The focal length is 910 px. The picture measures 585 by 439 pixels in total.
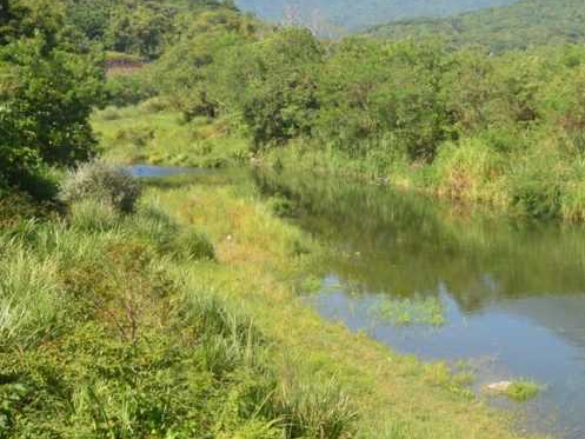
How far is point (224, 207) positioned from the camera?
95.4 ft

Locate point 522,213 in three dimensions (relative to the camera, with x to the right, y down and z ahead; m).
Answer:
(8.10, -0.23, 31.49)

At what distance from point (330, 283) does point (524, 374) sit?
7986 millimetres

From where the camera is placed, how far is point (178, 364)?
8260 mm

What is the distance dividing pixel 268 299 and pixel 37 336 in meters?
8.90

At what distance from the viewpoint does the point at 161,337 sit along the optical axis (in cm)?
884

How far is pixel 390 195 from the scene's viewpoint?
1483 inches

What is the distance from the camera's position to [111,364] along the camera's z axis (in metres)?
7.61

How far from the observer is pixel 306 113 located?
171 ft

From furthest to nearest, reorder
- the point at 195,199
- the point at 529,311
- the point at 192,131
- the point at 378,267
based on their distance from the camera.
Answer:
1. the point at 192,131
2. the point at 195,199
3. the point at 378,267
4. the point at 529,311

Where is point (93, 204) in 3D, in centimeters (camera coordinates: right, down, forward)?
(-394, -29, 1879)

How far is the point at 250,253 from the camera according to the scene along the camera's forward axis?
73.4 ft

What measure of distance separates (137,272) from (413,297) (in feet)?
28.4

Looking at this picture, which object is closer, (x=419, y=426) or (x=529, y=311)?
(x=419, y=426)

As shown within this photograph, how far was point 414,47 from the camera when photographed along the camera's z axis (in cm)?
4704

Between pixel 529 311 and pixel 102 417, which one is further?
pixel 529 311

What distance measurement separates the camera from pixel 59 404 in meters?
6.85

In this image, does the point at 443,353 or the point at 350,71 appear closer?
the point at 443,353

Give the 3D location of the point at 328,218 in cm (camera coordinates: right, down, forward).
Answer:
(130, -4, 3212)

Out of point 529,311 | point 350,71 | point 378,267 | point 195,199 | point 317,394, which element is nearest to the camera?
point 317,394

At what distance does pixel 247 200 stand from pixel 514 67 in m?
15.6

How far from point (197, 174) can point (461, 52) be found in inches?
578

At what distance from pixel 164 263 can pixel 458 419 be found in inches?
235
